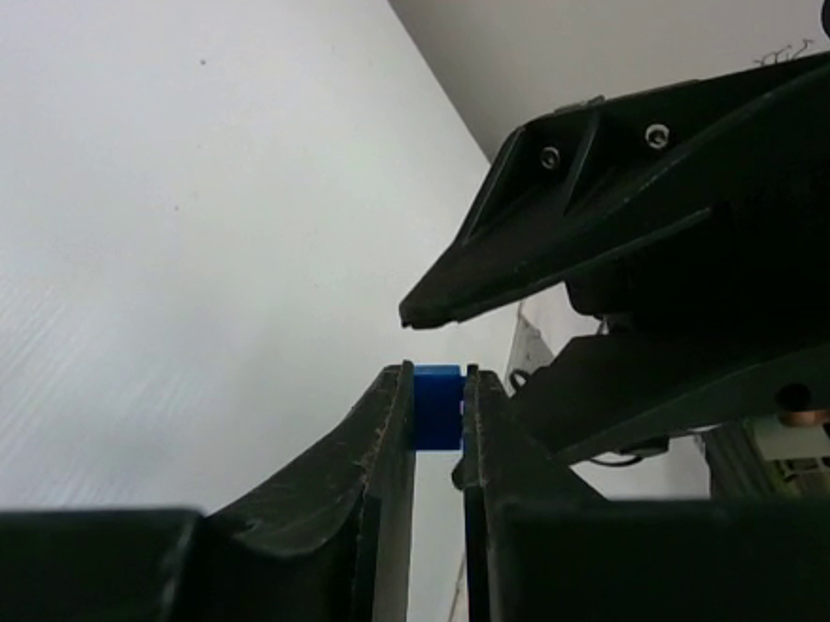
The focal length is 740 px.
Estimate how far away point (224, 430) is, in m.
0.416
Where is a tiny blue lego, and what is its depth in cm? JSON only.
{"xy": [435, 405], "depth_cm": 14.3}
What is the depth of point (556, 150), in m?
0.198
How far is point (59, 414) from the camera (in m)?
0.338
